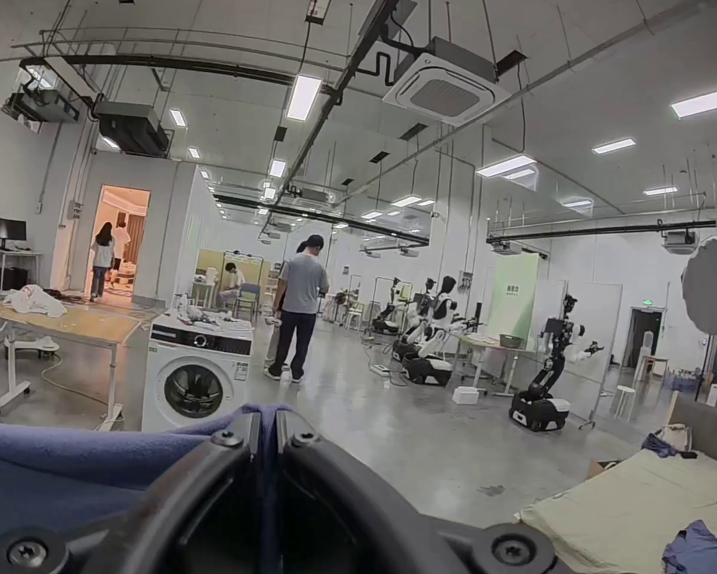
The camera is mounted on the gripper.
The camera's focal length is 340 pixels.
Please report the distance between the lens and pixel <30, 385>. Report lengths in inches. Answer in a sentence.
The estimated depth of pixel <30, 385> from the camera is 63.5 in.

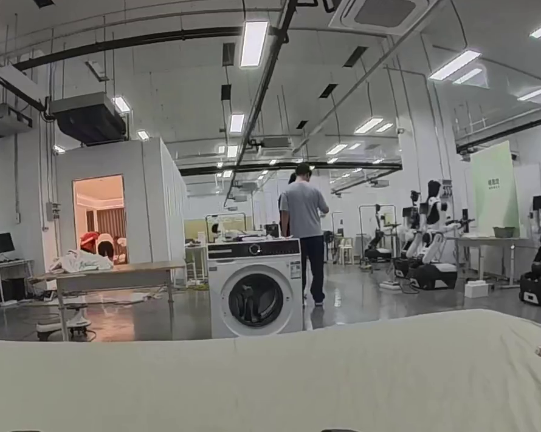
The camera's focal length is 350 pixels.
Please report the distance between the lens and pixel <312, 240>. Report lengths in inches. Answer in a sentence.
The estimated depth of pixel <312, 240> from the camera is 154.1 in.

